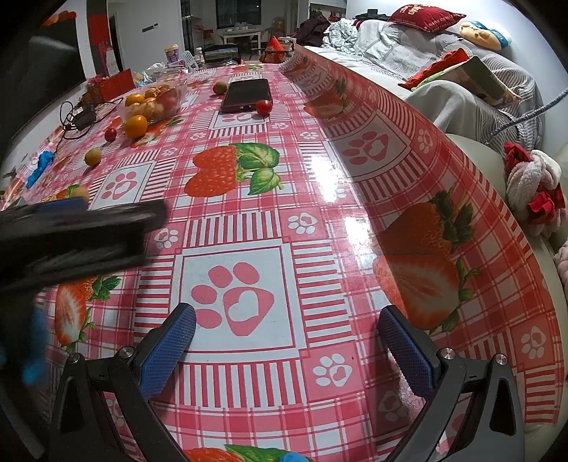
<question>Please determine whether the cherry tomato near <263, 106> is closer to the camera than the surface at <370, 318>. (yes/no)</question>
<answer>No.</answer>
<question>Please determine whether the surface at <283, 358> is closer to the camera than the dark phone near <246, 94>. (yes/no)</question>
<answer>Yes.</answer>
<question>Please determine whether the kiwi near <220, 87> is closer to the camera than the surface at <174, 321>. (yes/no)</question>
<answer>No.</answer>
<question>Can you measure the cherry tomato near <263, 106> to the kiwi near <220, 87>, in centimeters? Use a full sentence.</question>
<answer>The cherry tomato near <263, 106> and the kiwi near <220, 87> sit about 14.4 centimeters from each other.</answer>
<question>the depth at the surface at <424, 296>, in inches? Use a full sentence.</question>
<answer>The surface at <424, 296> appears at a camera distance of 4.2 inches.</answer>
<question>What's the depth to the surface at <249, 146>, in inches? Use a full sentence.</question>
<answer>The camera sees the surface at <249, 146> at a depth of 7.9 inches.</answer>
